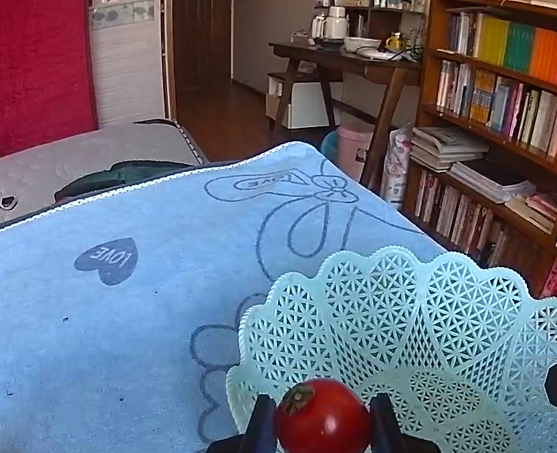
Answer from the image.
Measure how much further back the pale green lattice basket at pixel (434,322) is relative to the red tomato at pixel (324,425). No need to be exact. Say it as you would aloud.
fifteen centimetres

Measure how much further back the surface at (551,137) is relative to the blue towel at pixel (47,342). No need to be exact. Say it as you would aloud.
ninety-one centimetres

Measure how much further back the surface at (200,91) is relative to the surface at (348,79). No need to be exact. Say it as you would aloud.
two hundred thirteen centimetres

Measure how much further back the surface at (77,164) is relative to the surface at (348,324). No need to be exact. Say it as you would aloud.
one hundred thirty-six centimetres

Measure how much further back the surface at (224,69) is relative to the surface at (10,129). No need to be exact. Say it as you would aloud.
two hundred ninety-one centimetres

